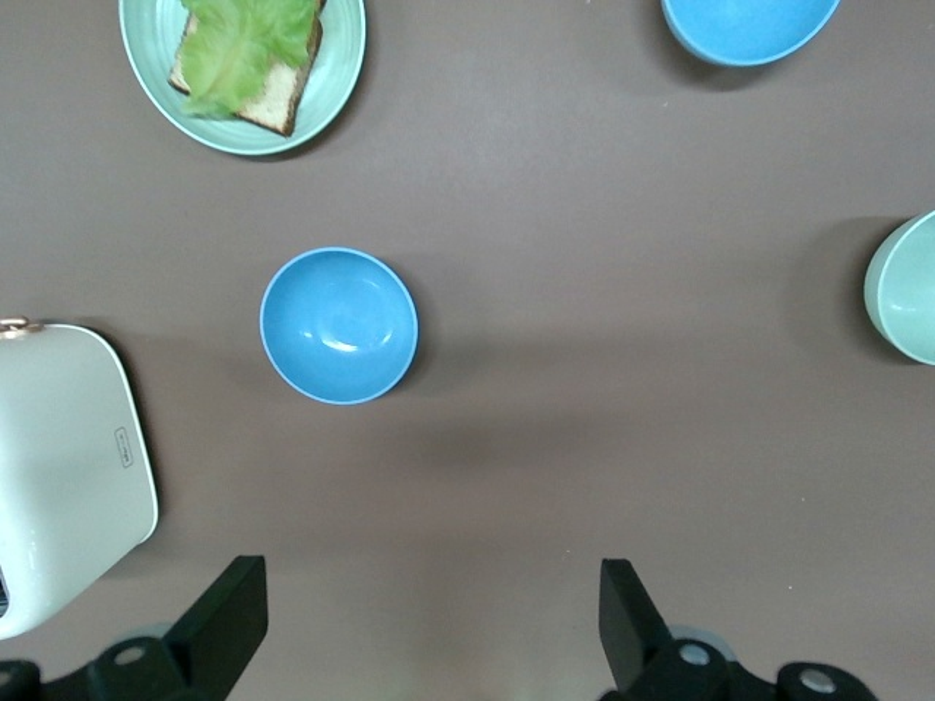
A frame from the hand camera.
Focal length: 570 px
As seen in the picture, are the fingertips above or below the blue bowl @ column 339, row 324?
below
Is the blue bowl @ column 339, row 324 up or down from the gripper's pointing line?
up
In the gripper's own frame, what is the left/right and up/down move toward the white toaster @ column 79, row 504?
31.8 cm left; 8.8 cm down
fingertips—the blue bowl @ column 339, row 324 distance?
38.1 cm
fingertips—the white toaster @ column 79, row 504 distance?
44.4 cm
